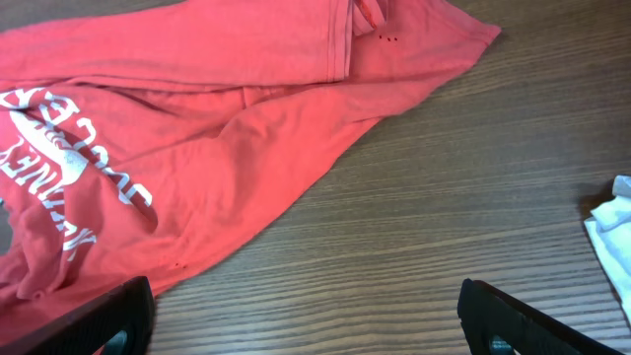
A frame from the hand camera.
How far sideways must you move the gripper to be aligned with the white garment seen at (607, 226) (inches)? right: 8.9 inches
Along the direction of approach, how far does the white garment lie ahead of the tips (inches)? 5.3 inches
Robot, how far forward along the tool axis is the red cloth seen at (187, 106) from your fingertips (inches)? 9.6 inches
